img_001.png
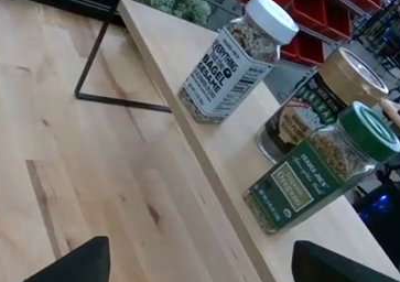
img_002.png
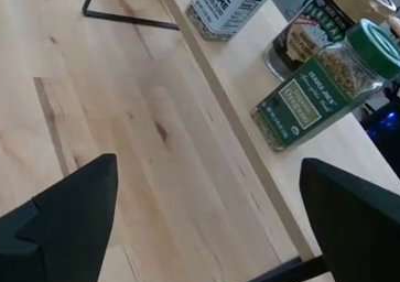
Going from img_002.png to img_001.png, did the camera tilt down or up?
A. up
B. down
A.
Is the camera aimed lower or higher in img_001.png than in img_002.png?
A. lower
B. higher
B.
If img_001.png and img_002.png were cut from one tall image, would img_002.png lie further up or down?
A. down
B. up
A.
